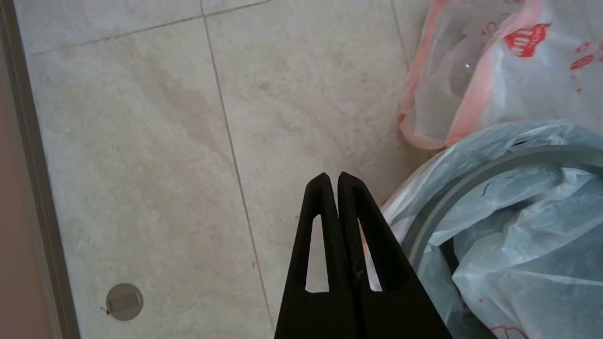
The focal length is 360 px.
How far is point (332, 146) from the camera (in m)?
0.574
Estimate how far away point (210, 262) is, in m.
0.576
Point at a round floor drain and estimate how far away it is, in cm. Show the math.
Pixel: (124, 301)
Opposite edges: (105, 302), (143, 302)
Apparent span = 143 − 105 = 38 px
True span ≈ 6.4 cm
Depth = focal length × true span / apparent span = 360 × 6.4 / 38 = 60.6 cm
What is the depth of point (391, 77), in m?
0.570
